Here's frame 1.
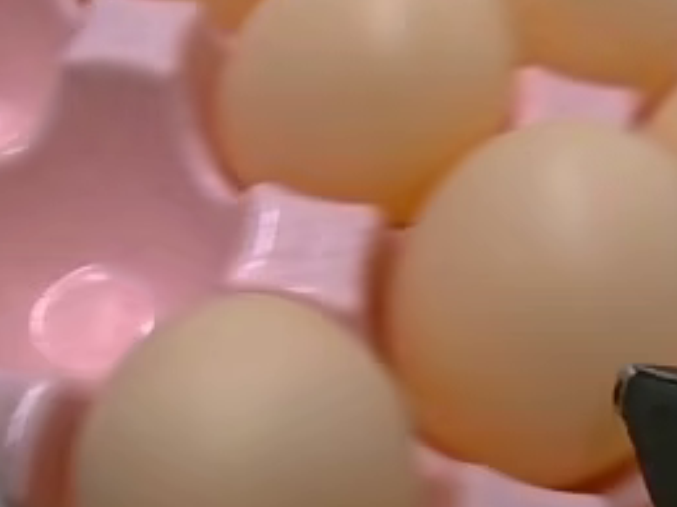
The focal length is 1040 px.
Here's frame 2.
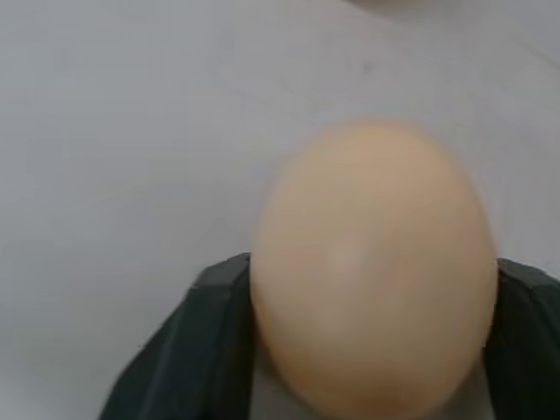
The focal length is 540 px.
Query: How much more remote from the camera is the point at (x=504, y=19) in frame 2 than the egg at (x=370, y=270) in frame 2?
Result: 0.059 m
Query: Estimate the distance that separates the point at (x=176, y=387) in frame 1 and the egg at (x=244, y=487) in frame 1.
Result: 0.013 m
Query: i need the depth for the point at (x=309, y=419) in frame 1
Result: 0.110 m
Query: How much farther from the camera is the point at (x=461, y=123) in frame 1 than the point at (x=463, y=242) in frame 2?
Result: 0.072 m
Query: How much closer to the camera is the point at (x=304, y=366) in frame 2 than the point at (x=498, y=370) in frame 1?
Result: 0.054 m
